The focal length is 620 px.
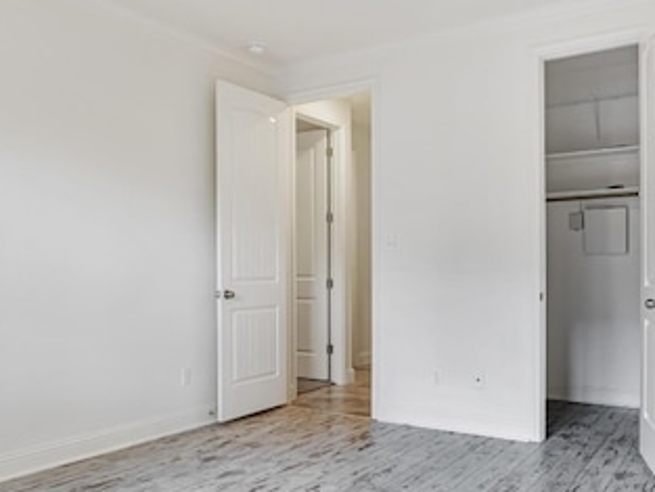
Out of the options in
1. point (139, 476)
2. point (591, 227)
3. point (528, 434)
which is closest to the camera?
point (139, 476)

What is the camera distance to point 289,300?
5.07 meters

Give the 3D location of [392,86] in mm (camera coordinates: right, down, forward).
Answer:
(455, -1140, 4627)

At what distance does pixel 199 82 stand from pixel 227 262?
1306 millimetres

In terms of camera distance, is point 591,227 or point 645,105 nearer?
point 645,105

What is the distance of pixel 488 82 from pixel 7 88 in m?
2.95

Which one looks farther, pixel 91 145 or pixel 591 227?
pixel 591 227

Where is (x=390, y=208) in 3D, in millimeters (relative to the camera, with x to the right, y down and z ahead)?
(443, -263, 4597)

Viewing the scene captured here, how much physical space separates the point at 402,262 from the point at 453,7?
170cm

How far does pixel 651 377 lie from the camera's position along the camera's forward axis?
3428mm

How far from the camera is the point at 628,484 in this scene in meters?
3.23

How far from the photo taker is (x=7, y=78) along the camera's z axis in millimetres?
3270

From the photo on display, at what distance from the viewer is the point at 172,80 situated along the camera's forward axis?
4276 mm

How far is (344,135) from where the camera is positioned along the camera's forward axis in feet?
20.3

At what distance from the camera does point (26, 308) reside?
10.8 feet

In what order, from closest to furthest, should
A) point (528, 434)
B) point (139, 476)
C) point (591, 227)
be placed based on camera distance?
point (139, 476) < point (528, 434) < point (591, 227)

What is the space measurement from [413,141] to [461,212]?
0.63 meters

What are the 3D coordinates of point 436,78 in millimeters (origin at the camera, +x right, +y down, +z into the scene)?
(740, -1151, 4463)

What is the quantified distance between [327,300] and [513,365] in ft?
7.74

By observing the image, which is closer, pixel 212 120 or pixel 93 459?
pixel 93 459

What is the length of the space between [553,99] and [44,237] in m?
4.35

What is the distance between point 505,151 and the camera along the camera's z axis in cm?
420

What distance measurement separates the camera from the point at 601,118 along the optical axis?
5.57m
